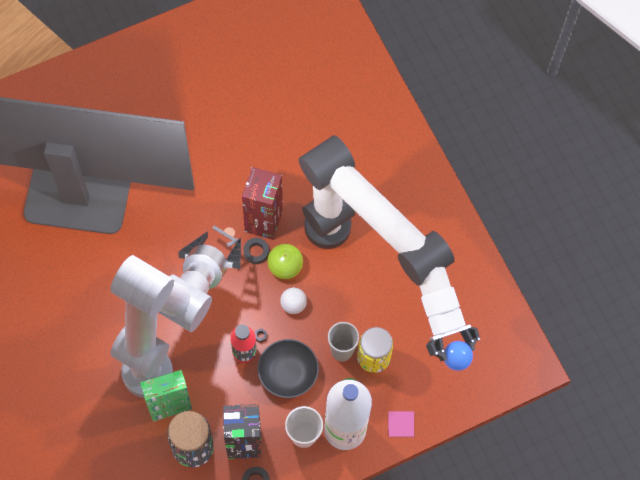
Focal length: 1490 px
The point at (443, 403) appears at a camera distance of 3.15m.
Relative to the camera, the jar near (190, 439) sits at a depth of 2.96m.
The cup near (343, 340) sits 3.18m from the camera.
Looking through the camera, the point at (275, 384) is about 3.15m away.
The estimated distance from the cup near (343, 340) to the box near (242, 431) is 0.37m.
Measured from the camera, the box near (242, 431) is 2.92m away.
